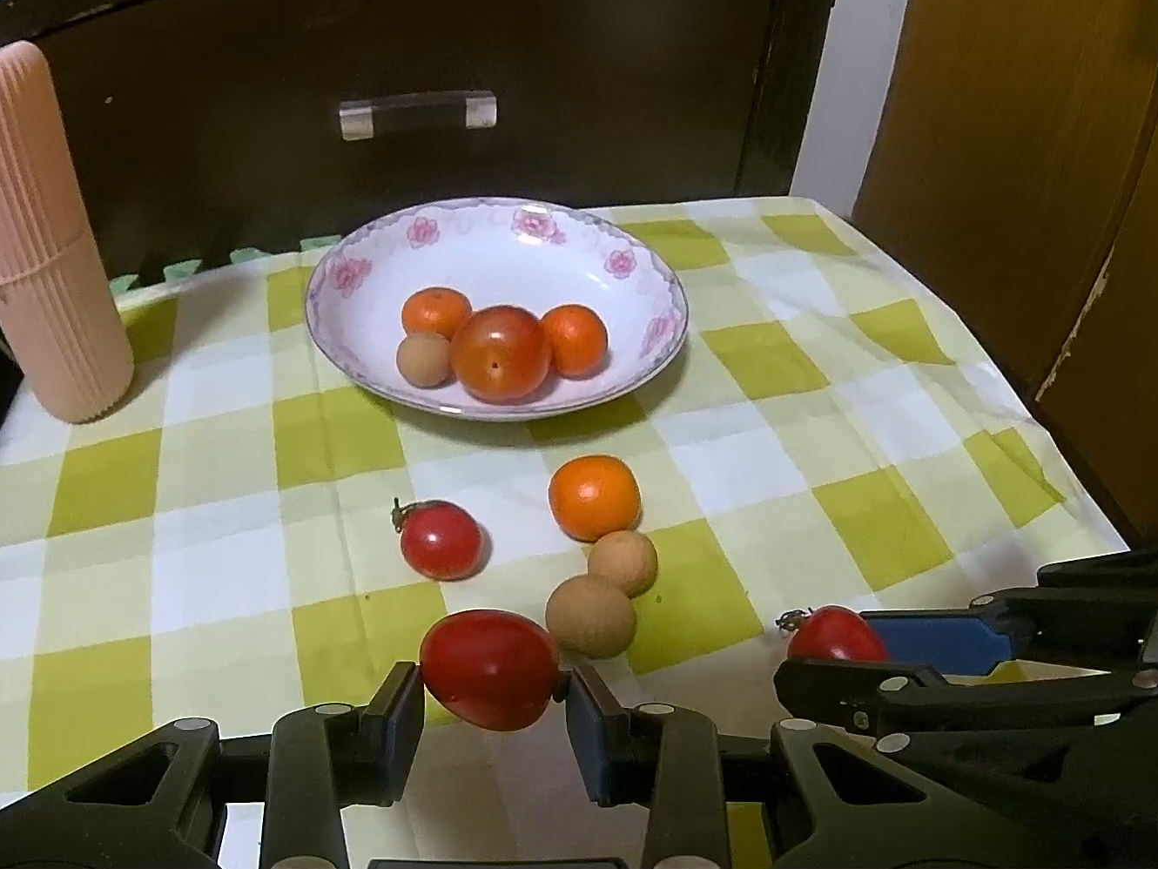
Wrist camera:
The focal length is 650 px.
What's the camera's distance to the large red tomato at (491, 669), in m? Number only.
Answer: 0.145
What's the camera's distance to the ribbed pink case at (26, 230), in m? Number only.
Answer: 0.193
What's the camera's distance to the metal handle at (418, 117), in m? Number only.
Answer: 0.317
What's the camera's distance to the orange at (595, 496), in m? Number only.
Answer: 0.235
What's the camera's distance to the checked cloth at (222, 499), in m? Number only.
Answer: 0.258
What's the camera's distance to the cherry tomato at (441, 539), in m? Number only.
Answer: 0.228
